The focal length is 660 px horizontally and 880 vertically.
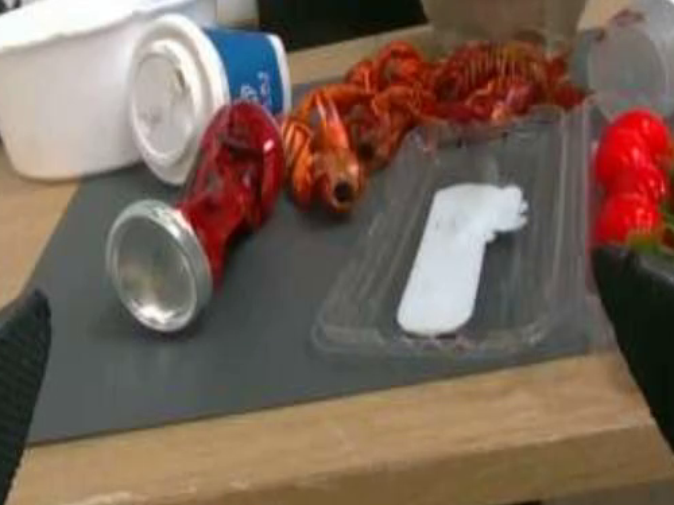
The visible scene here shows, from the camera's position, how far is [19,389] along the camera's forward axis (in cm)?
10.0

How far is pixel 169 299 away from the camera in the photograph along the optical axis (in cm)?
29.2

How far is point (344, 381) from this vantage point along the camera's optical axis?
0.26 metres

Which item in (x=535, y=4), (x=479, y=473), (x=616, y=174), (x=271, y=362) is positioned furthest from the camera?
(x=535, y=4)

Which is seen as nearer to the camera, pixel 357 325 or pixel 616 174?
pixel 357 325

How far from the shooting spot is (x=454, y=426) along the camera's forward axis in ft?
0.79

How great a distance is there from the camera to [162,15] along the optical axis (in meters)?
0.45

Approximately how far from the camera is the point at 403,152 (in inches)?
16.12

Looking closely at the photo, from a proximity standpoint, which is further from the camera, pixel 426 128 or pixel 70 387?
pixel 426 128

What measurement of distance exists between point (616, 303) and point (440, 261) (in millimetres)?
201

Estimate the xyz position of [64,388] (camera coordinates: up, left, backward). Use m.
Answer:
(-0.045, 0.119, -0.277)

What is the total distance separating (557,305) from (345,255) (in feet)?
0.35

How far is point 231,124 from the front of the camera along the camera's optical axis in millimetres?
356

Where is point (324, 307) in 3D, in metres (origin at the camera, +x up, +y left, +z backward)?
(-0.018, 0.006, -0.289)

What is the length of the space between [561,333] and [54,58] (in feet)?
1.14

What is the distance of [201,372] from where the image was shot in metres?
0.28

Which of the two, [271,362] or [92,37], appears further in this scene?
[92,37]

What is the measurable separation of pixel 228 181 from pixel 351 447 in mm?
122

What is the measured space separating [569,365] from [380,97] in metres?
0.21

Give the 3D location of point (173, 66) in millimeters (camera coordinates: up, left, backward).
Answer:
(89, 104, -412)

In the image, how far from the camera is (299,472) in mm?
231

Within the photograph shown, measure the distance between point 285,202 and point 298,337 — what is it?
11.9cm

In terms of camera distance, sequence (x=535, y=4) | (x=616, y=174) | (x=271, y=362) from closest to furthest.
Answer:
(x=271, y=362) → (x=616, y=174) → (x=535, y=4)
